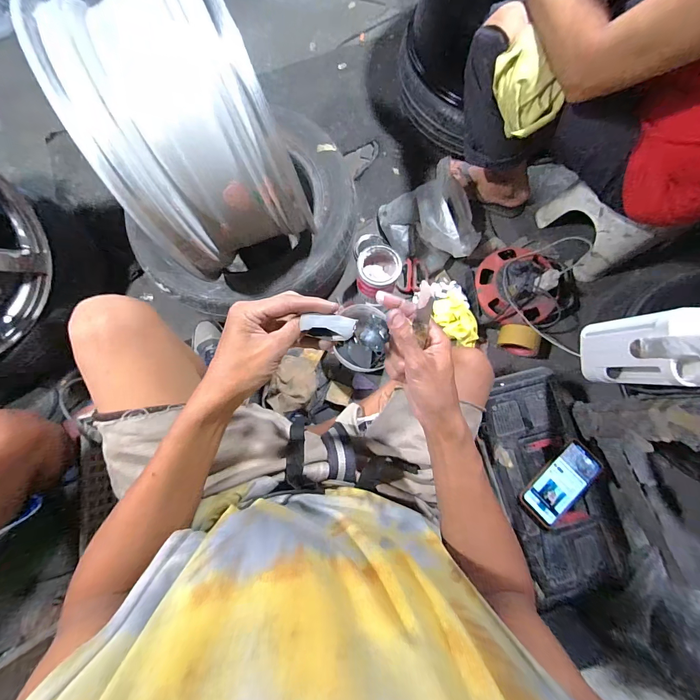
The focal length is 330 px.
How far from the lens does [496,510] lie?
0.38m

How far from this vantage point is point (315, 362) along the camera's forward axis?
861 millimetres

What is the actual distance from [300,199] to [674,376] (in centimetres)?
58.7

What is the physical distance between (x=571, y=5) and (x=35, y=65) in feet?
2.29

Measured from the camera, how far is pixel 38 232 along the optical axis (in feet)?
2.31

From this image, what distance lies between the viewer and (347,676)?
7.76 inches

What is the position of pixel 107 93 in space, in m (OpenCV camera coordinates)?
(-0.314, -0.331, 0.432)

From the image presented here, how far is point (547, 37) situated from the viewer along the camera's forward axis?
0.50m

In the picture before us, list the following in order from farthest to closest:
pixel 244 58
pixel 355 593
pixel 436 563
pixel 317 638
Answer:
pixel 244 58 → pixel 436 563 → pixel 355 593 → pixel 317 638

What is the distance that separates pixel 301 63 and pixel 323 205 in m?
0.65

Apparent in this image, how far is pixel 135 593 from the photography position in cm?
25.2

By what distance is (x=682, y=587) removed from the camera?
57.1cm

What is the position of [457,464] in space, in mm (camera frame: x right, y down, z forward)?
(120, 128, 374)

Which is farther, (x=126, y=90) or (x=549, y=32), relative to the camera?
(x=549, y=32)

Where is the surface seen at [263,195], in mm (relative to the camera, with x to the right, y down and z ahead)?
(-140, -249, 538)

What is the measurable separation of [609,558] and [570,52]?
0.82m

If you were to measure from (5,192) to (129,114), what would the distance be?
1.416 ft

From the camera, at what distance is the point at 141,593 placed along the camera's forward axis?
0.822ft

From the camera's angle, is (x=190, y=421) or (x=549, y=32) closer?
(x=190, y=421)

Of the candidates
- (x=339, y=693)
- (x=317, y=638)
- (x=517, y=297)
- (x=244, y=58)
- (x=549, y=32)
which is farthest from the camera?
(x=517, y=297)

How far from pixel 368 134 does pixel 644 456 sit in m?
1.15

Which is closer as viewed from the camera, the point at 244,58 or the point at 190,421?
the point at 190,421

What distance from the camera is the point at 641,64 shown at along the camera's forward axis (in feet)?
1.41
